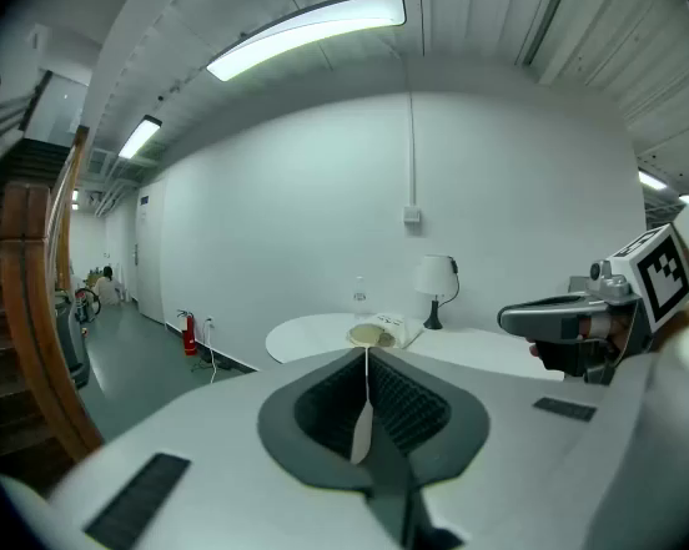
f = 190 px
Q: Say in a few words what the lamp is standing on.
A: A white table
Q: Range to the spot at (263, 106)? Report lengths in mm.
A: 1219 millimetres
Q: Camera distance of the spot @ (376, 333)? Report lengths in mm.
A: 723 millimetres
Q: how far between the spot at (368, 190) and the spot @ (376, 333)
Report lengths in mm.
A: 785 millimetres
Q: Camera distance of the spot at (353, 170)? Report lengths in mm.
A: 1033 millimetres
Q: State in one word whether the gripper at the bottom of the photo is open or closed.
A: Closed
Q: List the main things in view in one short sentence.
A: A white table, a lamp, a clear bottle, a fire extinguisher, a door, ceiling lights and a second gripper with a black-and-white marker are in view.
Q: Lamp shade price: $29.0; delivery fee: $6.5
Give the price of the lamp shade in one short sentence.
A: The lamp shade costs $29.0.
